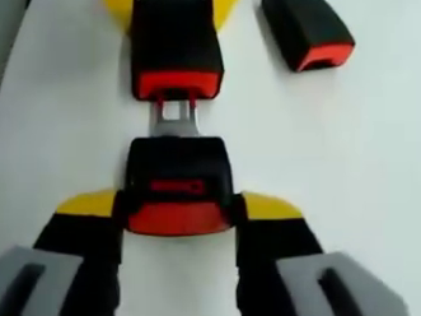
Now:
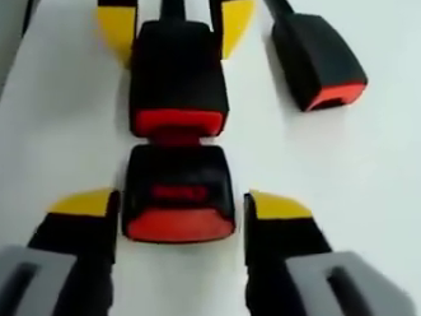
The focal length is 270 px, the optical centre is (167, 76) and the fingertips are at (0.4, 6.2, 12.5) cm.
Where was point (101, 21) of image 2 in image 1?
out of view
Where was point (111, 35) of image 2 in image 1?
[111, 5]
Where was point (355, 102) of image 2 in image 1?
[344, 65]
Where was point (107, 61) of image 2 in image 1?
[108, 30]
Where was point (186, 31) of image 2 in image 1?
[181, 0]
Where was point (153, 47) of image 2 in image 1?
[151, 15]
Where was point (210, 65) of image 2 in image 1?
[205, 29]
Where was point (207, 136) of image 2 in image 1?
[205, 100]
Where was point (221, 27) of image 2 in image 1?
out of view
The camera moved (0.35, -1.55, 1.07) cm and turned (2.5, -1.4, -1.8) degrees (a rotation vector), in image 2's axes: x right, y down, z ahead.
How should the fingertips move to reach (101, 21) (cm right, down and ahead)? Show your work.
Same point in image 1: out of view, so can't triangulate
Estimated depth ≈ 14.2 cm
Right of the camera ≈ -3.6 cm
Down from the camera ≈ -3.0 cm
Offset = (right, down, depth) - fingertips = (-3.6, -3.0, 14.2) - (0.4, 6.2, 12.5) = (-4.0, -9.2, 1.7) cm
Between the fingers? no
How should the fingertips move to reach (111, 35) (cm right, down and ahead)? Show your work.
Same point in image 1: (111, 5)
Lens distortion: too large to triangulate
Estimated depth ≈ 14.8 cm
Right of the camera = (x - centre x) * depth / focal length = (111 - 167) * 14.8 / 270 = -3.1 cm
Down from the camera = (y - centre y) * depth / focal length = (35 - 76) * 14.8 / 270 = -2.2 cm
Offset = (right, down, depth) - fingertips = (-3.1, -2.2, 14.8) - (0.4, 6.2, 12.5) = (-3.5, -8.4, 2.3) cm
Between the fingers? no
